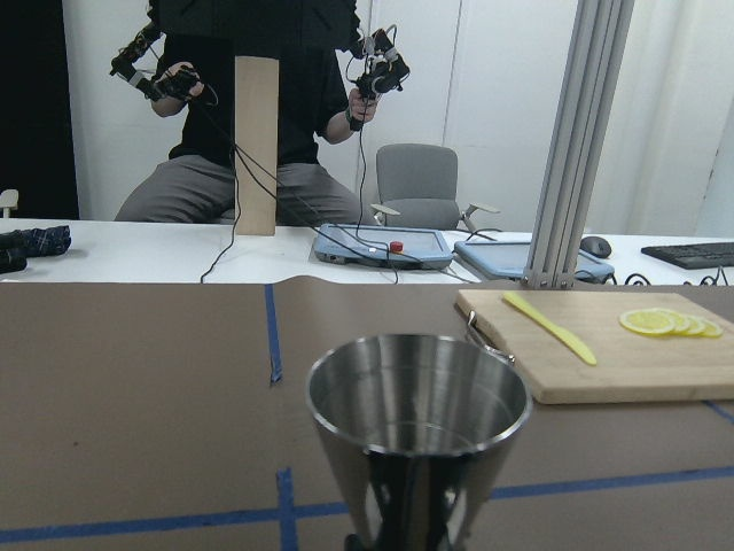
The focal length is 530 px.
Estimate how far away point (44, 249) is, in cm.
100.7
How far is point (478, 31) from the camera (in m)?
2.507
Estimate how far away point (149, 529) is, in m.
0.314
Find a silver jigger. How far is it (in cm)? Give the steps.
Location: (416, 487)
Opposite edges: (321, 442), (509, 442)
Size in the image = 509 - 321 = 188 px
Real size ≈ 6.8 cm
Depth = focal length * real size / size in the image = 530 * 6.8 / 188 = 19.2 cm
